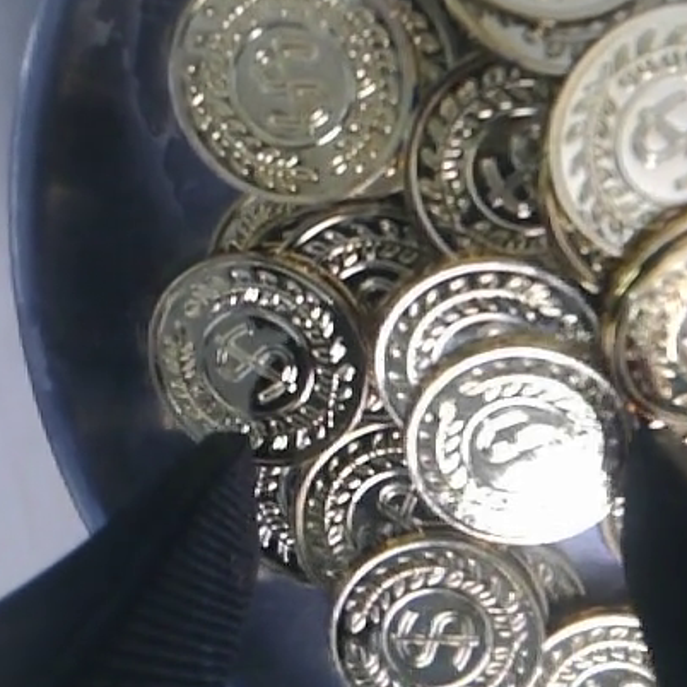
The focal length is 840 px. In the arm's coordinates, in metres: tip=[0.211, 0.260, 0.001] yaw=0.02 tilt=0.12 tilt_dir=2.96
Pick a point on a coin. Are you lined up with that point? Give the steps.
Coin: at (677, 111)
Going straight down, the gripper lands at: (448, 469)
Error right in the picture ≈ 0.028 m
Error up in the picture ≈ 0.054 m
Picture right, in the arm's axes = (cos(yaw), sin(yaw)) = (cos(0.02), sin(0.02)) = (1.000, 0.020)
Picture up, in the arm's axes = (-sin(yaw), cos(yaw)) = (-0.020, 1.000)
Move = error right · picture right + error up · picture up = 0.028 · (1.000, 0.020) + 0.054 · (-0.020, 1.000) = (0.027, 0.055) m
Target = tip + move = (0.211, 0.260) + (0.027, 0.055) = (0.238, 0.315) m
Distance to move = √(0.027² + 0.055²) = 0.061 m
Lined up (within 0.02 m)? 0.061 ≥ 0.02, so no
